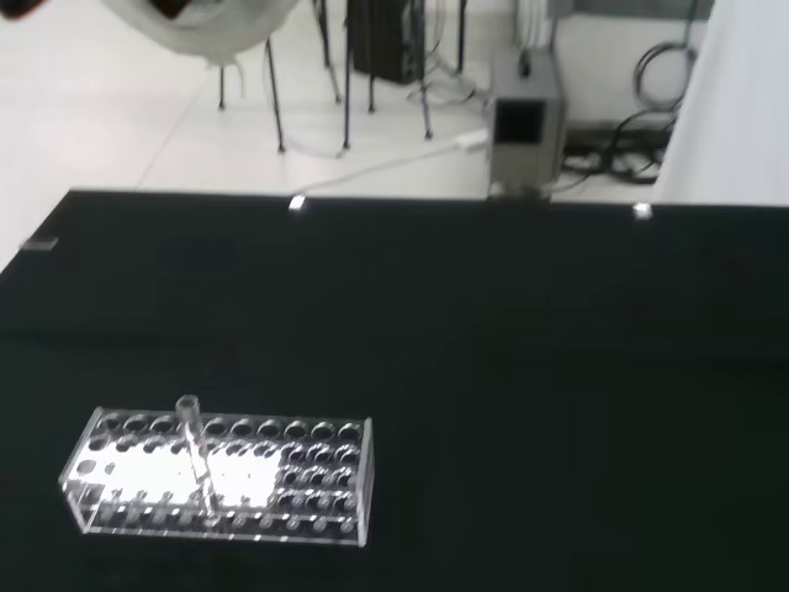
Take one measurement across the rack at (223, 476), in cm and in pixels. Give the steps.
Actual span ≈ 10.5 cm
Opposite edges: (213, 538), (219, 415)
Span in pixels = √((219 - 213)² + (538 - 415)²) = 123 px
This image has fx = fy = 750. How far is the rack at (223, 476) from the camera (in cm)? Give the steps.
Distance = focal length × actual span / span in pixels = 750 × 10.5 / 123 = 64.0 cm
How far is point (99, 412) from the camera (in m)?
0.679
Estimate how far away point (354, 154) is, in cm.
269.9
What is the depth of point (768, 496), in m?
0.690
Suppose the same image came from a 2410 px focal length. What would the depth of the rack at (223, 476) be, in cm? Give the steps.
Distance = focal length × actual span / span in pixels = 2410 × 10.5 / 123 = 205.7 cm
